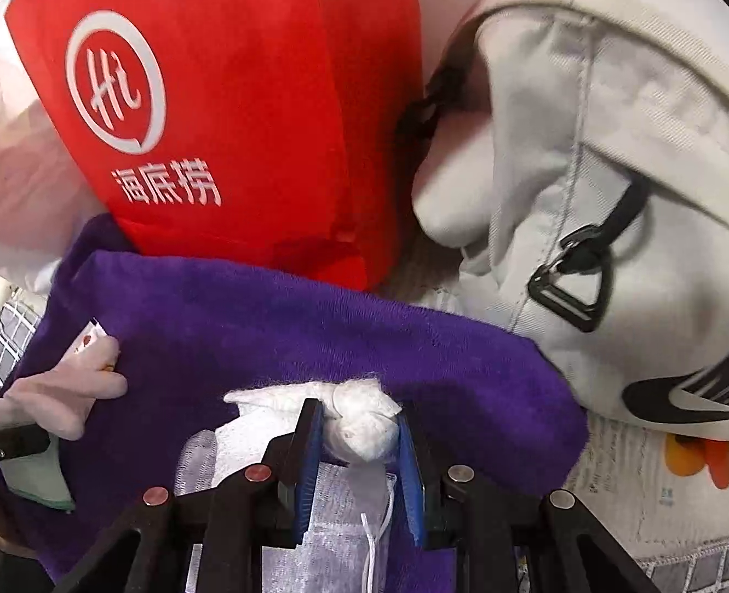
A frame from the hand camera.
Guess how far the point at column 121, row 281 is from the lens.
204 millimeters
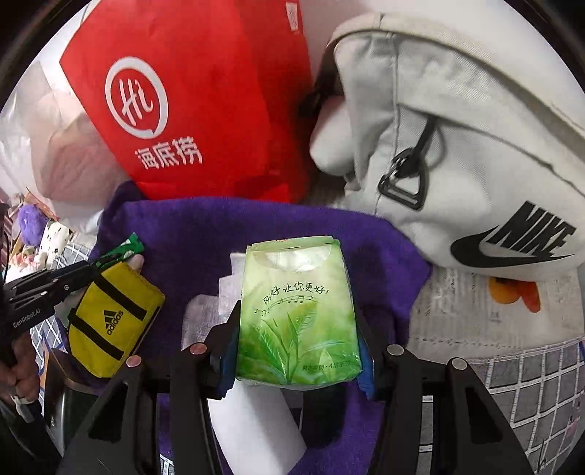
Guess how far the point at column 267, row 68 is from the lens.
109 millimeters
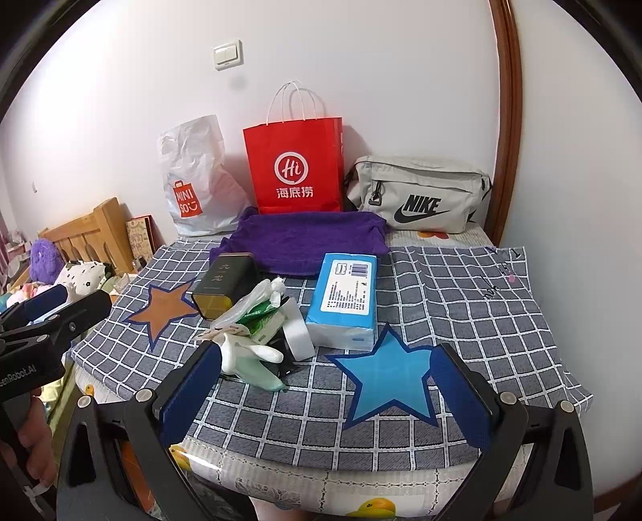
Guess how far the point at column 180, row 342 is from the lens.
348 millimeters
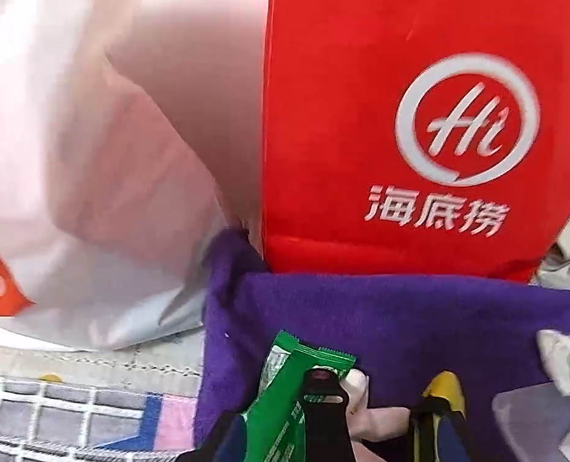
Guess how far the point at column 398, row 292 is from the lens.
250 millimeters
